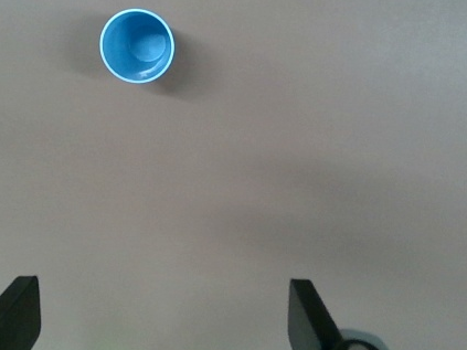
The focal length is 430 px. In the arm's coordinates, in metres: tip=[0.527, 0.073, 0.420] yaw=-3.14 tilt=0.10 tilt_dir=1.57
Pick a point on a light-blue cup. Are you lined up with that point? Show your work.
Light-blue cup: at (135, 39)
Spot straight below the gripper: (184, 109)
Gap right in the image ~ -0.063 m
Gap up in the image ~ 0.093 m
Image right, in the arm's axes = (cos(yaw), sin(yaw)) = (cos(-3.14), sin(-3.14)) = (-1.000, -0.002)
Image up, in the arm's axes = (-sin(yaw), cos(yaw)) = (0.002, -1.000)
Move = gap right * image right + gap up * image up = -0.063 * (-1.000, -0.002) + 0.093 * (0.002, -1.000) = (0.063, -0.093) m
Goal = tip + move = (0.527, 0.073) + (0.063, -0.093) = (0.590, -0.020) m
Length of the move = sqrt(0.063**2 + (-0.093)**2) = 0.112 m
Lined up (within 0.02 m)? 0.112 >= 0.02, so no
